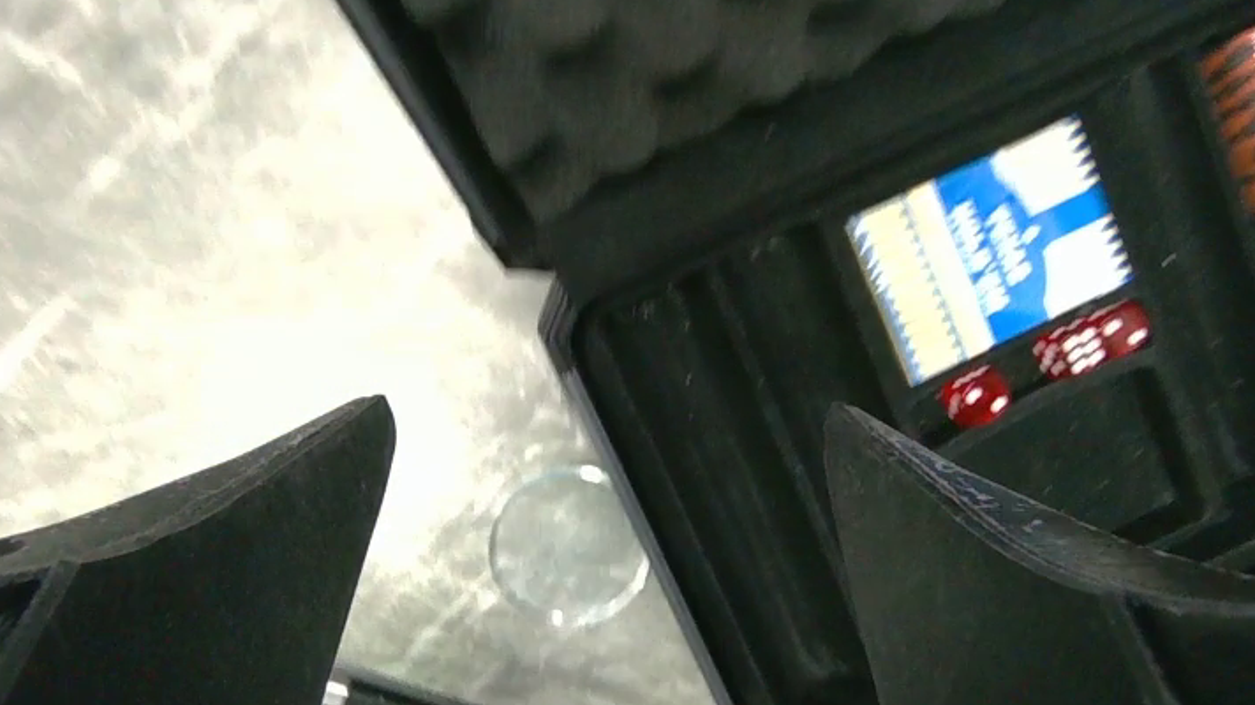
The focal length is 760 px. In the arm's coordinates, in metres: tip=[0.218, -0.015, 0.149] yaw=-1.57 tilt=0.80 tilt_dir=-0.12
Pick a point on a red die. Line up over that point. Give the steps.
Red die: at (977, 393)
Where the gripper would land: (579, 351)
Error right in the image: about 0.150 m
Error up in the image: about -0.019 m
Image right, in the arm's axes = (cos(yaw), sin(yaw)) = (cos(-1.57), sin(-1.57)) = (0.001, -1.000)
Image up, in the arm's axes = (-sin(yaw), cos(yaw)) = (1.000, 0.001)
Move = error right * image right + error up * image up = 0.150 * (0.001, -1.000) + (-0.019) * (1.000, 0.001) = (-0.019, -0.150) m
Goal = tip + move = (0.218, -0.015) + (-0.019, -0.150) = (0.199, -0.165) m
Distance to move = sqrt((-0.019)^2 + (-0.150)^2) = 0.151 m
Lined up to begin with (within 0.02 m)? 0.151 >= 0.02, so no
